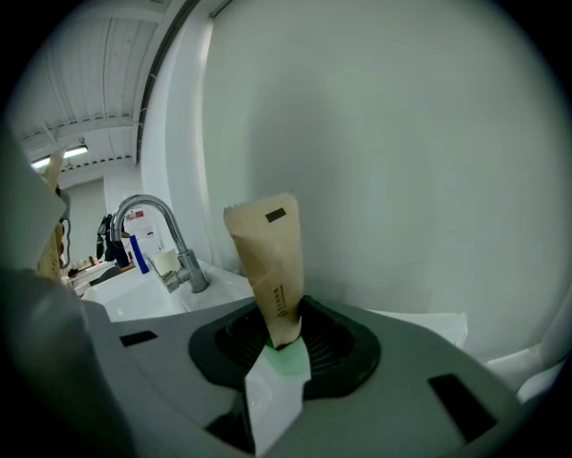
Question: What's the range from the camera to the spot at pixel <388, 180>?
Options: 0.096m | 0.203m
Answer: 0.203m

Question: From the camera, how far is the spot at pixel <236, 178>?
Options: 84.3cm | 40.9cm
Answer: 40.9cm

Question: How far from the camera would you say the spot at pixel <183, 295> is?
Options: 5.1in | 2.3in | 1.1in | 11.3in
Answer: 11.3in

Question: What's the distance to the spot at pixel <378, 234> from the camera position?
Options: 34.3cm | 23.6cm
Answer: 23.6cm

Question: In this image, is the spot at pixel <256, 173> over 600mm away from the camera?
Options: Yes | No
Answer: No

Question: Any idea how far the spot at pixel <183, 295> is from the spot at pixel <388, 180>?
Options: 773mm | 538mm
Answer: 538mm

